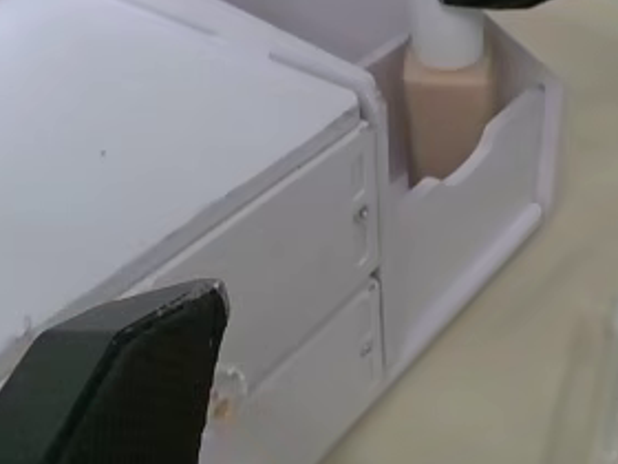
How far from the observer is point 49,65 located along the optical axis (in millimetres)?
237

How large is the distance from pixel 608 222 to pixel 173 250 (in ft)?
0.748

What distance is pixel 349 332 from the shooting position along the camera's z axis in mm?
250

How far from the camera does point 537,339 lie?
305 mm

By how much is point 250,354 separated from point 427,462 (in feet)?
0.283

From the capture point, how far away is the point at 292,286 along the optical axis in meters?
0.218

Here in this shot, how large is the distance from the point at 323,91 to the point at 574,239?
6.68 inches

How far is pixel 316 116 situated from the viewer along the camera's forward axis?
0.210m

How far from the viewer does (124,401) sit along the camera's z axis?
76 millimetres

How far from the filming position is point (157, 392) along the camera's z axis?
83 millimetres

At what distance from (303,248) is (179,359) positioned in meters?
0.128

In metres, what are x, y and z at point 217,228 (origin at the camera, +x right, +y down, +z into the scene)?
(-0.019, -0.001, 0.190)

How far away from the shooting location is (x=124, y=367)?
77mm

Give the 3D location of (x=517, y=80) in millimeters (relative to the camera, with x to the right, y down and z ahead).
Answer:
(78, -57, 318)

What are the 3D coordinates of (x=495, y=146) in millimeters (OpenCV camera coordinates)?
(66, -30, 302)

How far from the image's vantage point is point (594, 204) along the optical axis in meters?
0.362

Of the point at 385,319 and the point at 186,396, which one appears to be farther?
the point at 385,319

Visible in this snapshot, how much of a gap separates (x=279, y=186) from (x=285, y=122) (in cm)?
1.7

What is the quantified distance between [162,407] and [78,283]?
0.294 feet
